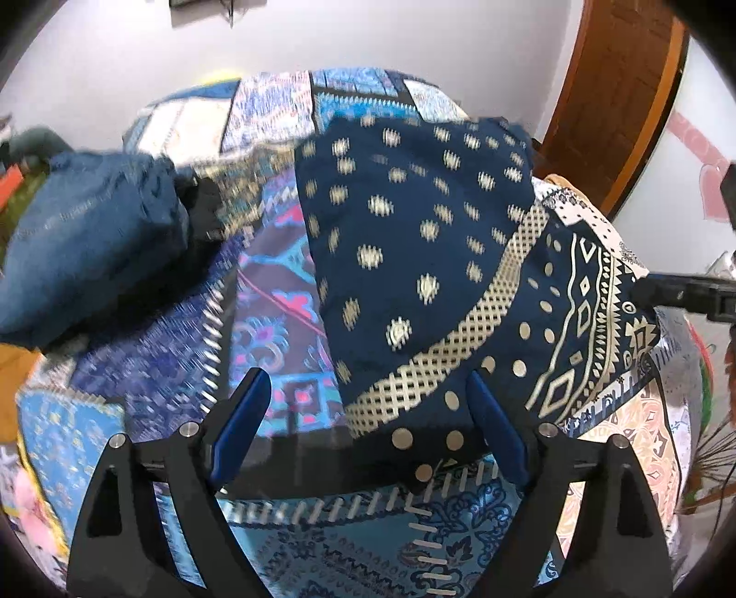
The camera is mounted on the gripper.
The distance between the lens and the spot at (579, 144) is 131.7 centimetres.
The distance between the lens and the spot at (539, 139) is 165.8 centimetres.
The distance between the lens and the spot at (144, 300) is 19.6 centimetres.
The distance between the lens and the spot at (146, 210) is 14.7 centimetres.
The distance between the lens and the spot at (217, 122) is 38.8 centimetres.
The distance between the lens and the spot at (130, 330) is 18.6 centimetres.
